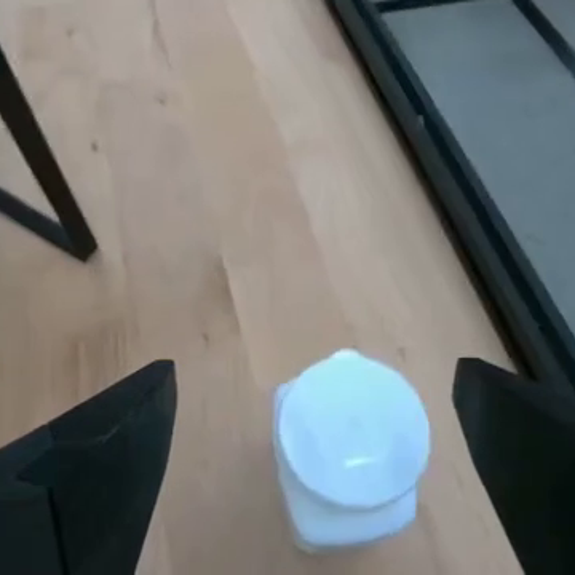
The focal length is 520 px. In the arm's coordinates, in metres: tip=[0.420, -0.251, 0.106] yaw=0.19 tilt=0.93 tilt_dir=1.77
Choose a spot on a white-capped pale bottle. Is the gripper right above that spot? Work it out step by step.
White-capped pale bottle: at (350, 448)
Going straight down, the gripper lands at: (305, 420)
Offset right in the picture ~ 0.011 m
Offset up in the picture ~ -0.008 m
Picture right, in the arm's axes = (cos(yaw), sin(yaw)) = (cos(0.19), sin(0.19)) = (0.982, 0.189)
Picture up, in the arm's axes = (-sin(yaw), cos(yaw)) = (-0.189, 0.982)
Move = offset right * picture right + offset up * picture up = 0.011 * (0.982, 0.189) + (-0.008) * (-0.189, 0.982) = (0.012, -0.006) m
Target = tip + move = (0.420, -0.251) + (0.012, -0.006) = (0.432, -0.257) m
Distance to move = sqrt(0.012**2 + (-0.006)**2) = 0.013 m
Lined up (within 0.02 m)? 0.013 < 0.02, so yes
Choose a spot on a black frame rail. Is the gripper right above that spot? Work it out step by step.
Black frame rail: at (471, 208)
Going straight down, the gripper lands at: (305, 420)
Offset right in the picture ~ 0.089 m
Offset up in the picture ~ 0.124 m
Picture right, in the arm's axes = (cos(yaw), sin(yaw)) = (cos(0.19), sin(0.19)) = (0.982, 0.189)
Picture up, in the arm's axes = (-sin(yaw), cos(yaw)) = (-0.189, 0.982)
Move = offset right * picture right + offset up * picture up = 0.089 * (0.982, 0.189) + 0.124 * (-0.189, 0.982) = (0.064, 0.139) m
Target = tip + move = (0.420, -0.251) + (0.064, 0.139) = (0.484, -0.112) m
Distance to move = sqrt(0.064**2 + 0.139**2) = 0.153 m
Lined up (within 0.02 m)? 0.153 >= 0.02, so no
